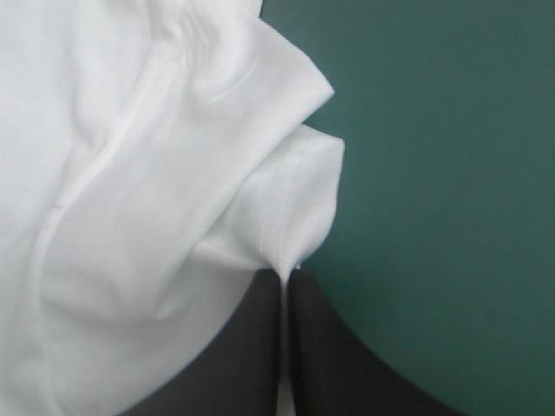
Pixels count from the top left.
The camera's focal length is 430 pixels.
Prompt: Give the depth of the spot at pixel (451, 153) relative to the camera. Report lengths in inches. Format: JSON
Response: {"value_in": 7.4}

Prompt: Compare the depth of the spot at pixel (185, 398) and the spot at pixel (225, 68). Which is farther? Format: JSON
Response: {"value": "spot at pixel (225, 68)"}

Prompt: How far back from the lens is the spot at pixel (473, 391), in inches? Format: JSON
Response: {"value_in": 7.1}

